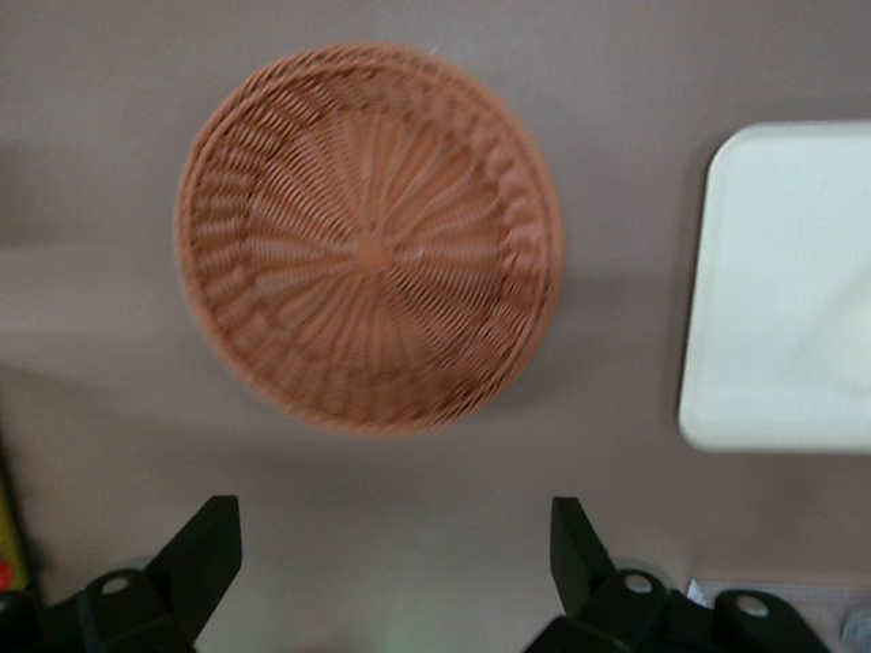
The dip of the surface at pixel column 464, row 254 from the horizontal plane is 2 deg.
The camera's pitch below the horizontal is 73 deg.
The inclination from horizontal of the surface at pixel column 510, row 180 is 64 deg.
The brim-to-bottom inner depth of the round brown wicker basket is 49 millimeters.
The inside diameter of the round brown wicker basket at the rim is 273 millimeters.
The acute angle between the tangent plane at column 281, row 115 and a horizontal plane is 61 deg.
